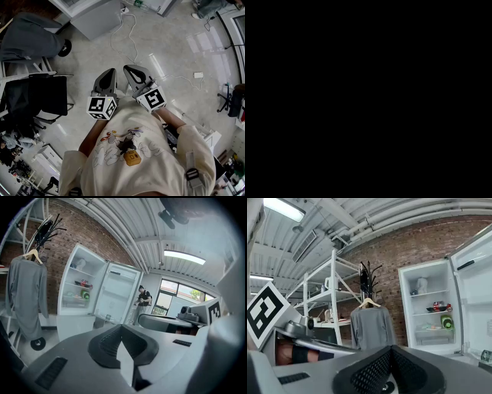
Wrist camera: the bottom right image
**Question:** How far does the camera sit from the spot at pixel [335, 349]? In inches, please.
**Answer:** about 4.1 in

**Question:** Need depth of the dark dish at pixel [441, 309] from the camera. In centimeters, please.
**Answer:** about 71.3 cm

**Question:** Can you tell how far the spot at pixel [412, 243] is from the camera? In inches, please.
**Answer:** about 52.0 in

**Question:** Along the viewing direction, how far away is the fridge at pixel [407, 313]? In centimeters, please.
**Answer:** about 75.5 cm

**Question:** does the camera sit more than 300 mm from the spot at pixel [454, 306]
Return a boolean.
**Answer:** true

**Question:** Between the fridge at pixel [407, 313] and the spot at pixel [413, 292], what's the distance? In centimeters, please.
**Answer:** about 26.5 cm

